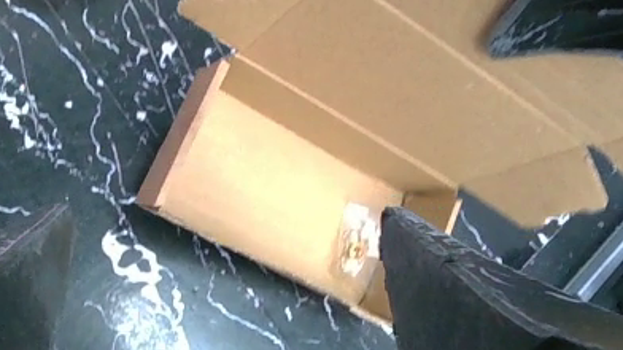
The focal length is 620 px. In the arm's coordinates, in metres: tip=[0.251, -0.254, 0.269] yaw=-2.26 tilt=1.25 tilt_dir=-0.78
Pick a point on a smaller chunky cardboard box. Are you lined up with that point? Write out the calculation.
Smaller chunky cardboard box: at (361, 93)
Where the gripper would land if lowered straight down: (111, 315)
Error right in the image ≈ 0.117 m
Error up in the image ≈ 0.114 m
Image right, in the arm's axes = (cos(yaw), sin(yaw)) = (cos(-2.26), sin(-2.26)) = (-0.636, -0.772)
Image up, in the arm's axes = (-sin(yaw), cos(yaw)) = (0.772, -0.636)
Move = error right · image right + error up · image up = 0.117 · (-0.636, -0.772) + 0.114 · (0.772, -0.636) = (0.014, -0.163) m
New position = tip + move = (0.251, -0.254) + (0.014, -0.163) = (0.265, -0.417) m
Length of the move = √(0.014² + (-0.163)²) = 0.164 m
Lined up (within 0.02 m)? 0.164 ≥ 0.02, so no
